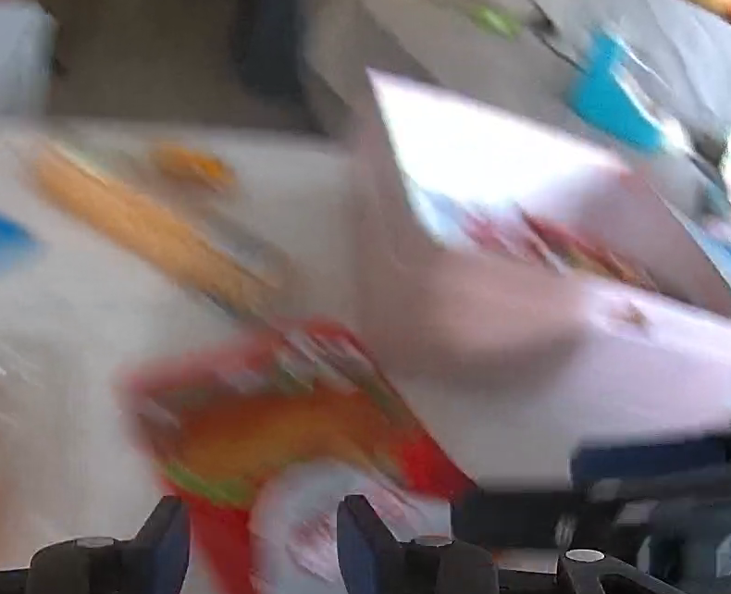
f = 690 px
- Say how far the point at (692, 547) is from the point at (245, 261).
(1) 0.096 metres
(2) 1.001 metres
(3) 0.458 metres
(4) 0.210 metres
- 4
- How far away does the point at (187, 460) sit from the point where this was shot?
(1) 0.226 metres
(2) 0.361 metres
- 1
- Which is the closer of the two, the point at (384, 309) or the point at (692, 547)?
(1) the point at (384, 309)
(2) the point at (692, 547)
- 2
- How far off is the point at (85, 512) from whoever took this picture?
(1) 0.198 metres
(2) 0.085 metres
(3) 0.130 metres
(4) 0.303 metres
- 1
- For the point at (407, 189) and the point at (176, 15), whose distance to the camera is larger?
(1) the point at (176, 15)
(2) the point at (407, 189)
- 1
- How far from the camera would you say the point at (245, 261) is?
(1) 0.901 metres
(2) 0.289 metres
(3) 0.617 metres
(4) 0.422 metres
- 2
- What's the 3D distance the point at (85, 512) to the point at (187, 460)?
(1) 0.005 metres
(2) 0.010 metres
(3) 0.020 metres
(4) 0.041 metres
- 4
